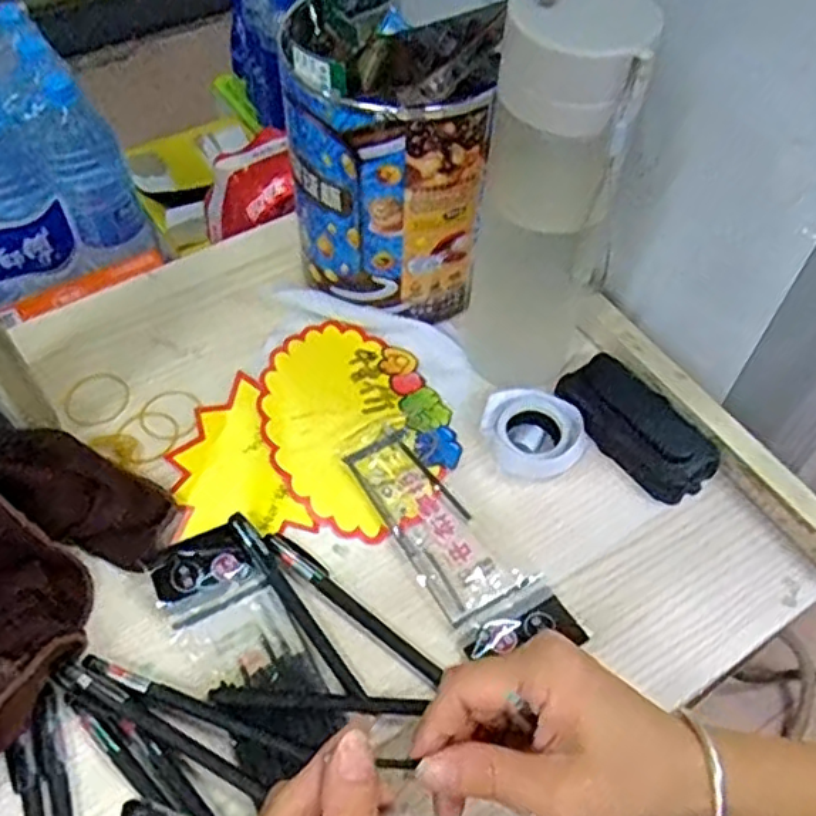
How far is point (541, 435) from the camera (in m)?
0.506
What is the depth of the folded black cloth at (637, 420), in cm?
52.4
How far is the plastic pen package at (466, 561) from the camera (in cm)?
48.4
